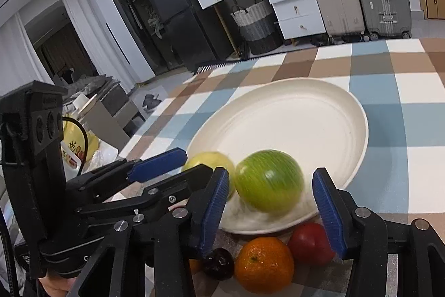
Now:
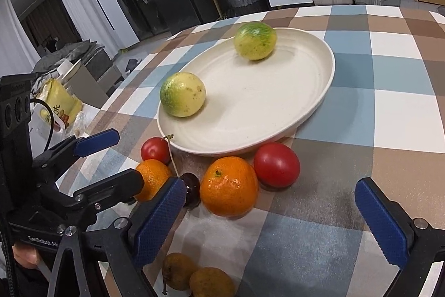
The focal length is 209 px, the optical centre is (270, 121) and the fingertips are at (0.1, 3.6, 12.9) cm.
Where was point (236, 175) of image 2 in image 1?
[273, 258]
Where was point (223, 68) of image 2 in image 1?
[245, 123]
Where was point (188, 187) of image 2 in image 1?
[220, 262]
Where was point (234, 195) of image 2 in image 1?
[271, 278]
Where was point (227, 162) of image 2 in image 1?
[263, 245]
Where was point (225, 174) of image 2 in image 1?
[262, 259]
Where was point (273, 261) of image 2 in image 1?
out of view
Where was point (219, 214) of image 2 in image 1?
[255, 292]
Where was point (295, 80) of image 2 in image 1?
[325, 140]
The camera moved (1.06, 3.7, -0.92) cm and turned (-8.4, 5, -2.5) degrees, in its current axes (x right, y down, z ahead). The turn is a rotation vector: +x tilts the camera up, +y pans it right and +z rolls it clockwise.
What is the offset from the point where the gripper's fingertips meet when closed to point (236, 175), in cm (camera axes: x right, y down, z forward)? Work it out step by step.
Same point in image 1: (273, 258)
Lens distortion: too large to triangulate
Depth by eye: about 13.7 cm
Right of the camera = (x - centre x) * depth / focal length = (236 - 270) * 13.7 / 209 = -2.2 cm
Down from the camera = (y - centre y) * depth / focal length = (175 - 121) * 13.7 / 209 = 3.5 cm
From the fingertips = (right, down, depth) - fingertips = (-2.2, 3.5, 13.7) - (0.1, 3.6, 12.9) = (-2.3, -0.1, 0.8) cm
Is that point where the fingertips would close? maybe
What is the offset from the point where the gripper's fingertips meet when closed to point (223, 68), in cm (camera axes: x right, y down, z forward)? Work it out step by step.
Same point in image 1: (245, 123)
Lens distortion: too large to triangulate
Depth by eye: about 28.8 cm
Right of the camera: about -6.7 cm
Down from the camera: about -7.7 cm
From the fingertips = (right, down, depth) - fingertips = (-6.7, -7.7, 28.8) - (0.1, 3.6, 12.9) = (-6.8, -11.3, 15.9) cm
Is that point where the fingertips would close? no
